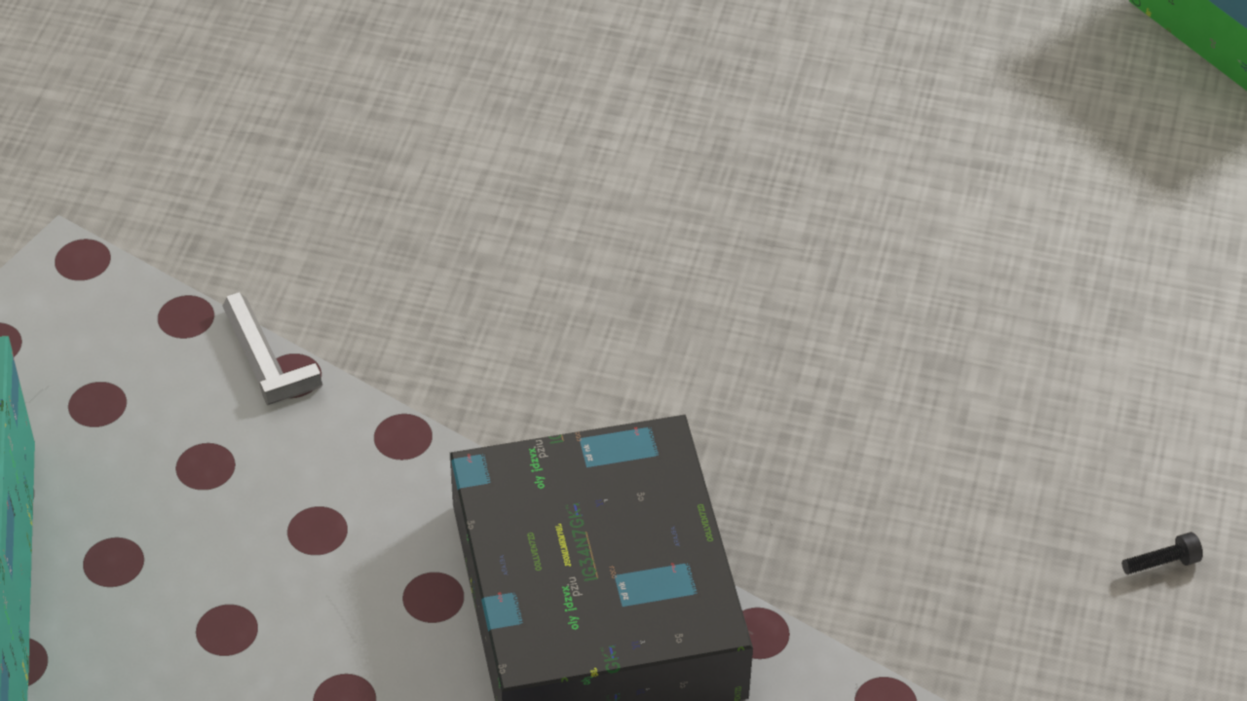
Depth to the hex key at column 265, row 357, please.
Answer: In this image, the depth of the hex key at column 265, row 357 is roughly 34.6 inches.
how far between the spot at column 584, row 490 and the spot at column 425, row 668
Answer: Straight-line distance, the spot at column 584, row 490 to the spot at column 425, row 668: 2.7 inches.
Can you tell how far the bolt at column 1180, row 551 is from the camera?
Answer: The distance from the camera to the bolt at column 1180, row 551 is 33.0 inches.
Compute the norm of the vector from the hex key at column 265, row 357 to the box at column 600, row 568.
Answer: The direct distance between the hex key at column 265, row 357 and the box at column 600, row 568 works out to 5.7 inches.
In the actual world, the spot at column 609, row 656 is how far from the spot at column 512, row 645?
Answer: A string stretched from the spot at column 609, row 656 to the spot at column 512, row 645 would measure 1.1 inches.
the depth at the box at column 600, row 568?
Answer: The box at column 600, row 568 sits 31.6 inches from the camera.
Depth of the spot at column 512, row 645 from the viewer?
Answer: The estimated depth of the spot at column 512, row 645 from the camera is 31.0 inches.
Depth reading at the spot at column 1001, row 673?
Answer: In camera coordinates, the spot at column 1001, row 673 has a depth of 32.1 inches.
